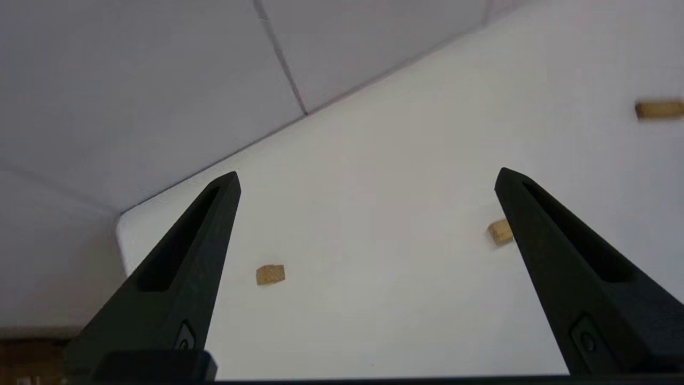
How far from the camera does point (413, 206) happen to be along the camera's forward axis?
575 millimetres

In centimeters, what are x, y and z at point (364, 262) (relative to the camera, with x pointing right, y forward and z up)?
(2.8, 55.5, -10.5)

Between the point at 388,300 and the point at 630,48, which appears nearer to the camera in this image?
the point at 388,300

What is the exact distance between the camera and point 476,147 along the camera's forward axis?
596 mm

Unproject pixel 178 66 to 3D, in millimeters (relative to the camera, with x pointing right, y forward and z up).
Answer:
(-228, 462, 176)

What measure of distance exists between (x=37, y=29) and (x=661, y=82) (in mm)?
893

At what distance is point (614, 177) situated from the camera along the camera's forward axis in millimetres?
542

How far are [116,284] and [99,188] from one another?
408 millimetres

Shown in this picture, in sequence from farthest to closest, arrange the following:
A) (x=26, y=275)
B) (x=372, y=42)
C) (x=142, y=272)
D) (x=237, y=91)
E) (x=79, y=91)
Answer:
1. (x=26, y=275)
2. (x=372, y=42)
3. (x=237, y=91)
4. (x=79, y=91)
5. (x=142, y=272)

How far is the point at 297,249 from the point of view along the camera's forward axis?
0.581 m

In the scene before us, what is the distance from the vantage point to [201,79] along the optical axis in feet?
1.632

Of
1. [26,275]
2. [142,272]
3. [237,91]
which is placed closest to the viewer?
[142,272]

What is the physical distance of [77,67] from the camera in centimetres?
40.2

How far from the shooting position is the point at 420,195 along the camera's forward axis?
580mm

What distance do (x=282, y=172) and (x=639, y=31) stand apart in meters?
0.709

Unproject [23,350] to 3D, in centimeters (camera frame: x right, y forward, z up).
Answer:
(-93.9, 99.4, -44.5)

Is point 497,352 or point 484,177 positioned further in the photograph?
point 484,177

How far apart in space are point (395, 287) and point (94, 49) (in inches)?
19.66

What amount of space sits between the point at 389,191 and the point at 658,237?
15.84 inches

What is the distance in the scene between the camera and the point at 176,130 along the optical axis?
1.821ft

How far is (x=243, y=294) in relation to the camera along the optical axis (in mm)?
568

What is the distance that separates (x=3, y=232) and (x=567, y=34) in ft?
3.458

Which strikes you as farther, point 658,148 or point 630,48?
point 630,48
